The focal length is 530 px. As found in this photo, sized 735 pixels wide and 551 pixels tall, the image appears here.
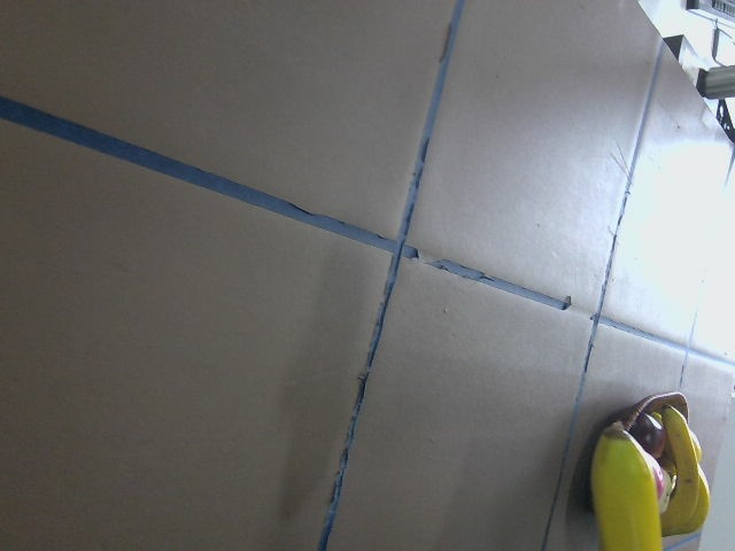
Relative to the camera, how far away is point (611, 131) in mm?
669

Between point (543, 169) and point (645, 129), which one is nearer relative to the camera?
point (543, 169)

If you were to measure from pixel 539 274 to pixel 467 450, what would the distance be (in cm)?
20.8

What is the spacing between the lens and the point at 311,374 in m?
0.40

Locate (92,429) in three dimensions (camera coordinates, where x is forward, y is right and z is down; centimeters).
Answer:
(30.1, -15.5, 8.5)

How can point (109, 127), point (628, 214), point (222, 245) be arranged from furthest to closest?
point (628, 214) → point (222, 245) → point (109, 127)

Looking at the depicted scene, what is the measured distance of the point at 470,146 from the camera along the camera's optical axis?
490 millimetres

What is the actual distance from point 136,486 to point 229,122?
0.23 m

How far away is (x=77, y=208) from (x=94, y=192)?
0.040 ft

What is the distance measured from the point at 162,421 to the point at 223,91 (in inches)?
8.11

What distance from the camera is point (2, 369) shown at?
0.27 metres

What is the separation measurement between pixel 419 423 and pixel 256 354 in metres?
0.20

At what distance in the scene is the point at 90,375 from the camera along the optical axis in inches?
11.66

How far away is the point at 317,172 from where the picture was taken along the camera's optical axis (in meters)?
0.38

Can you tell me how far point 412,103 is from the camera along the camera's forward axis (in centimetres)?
43.4

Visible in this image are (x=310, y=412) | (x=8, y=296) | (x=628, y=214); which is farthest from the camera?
(x=628, y=214)

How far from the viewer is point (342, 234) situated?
15.87 inches

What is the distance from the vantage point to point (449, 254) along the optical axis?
1.607 ft

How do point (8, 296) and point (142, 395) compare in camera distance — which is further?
point (142, 395)

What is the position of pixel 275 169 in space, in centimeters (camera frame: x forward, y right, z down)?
(35.8, -6.2, -7.3)

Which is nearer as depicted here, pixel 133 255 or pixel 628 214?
pixel 133 255

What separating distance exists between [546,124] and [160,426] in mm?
474

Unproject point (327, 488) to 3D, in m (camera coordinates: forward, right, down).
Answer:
(0.427, -0.032, 0.168)
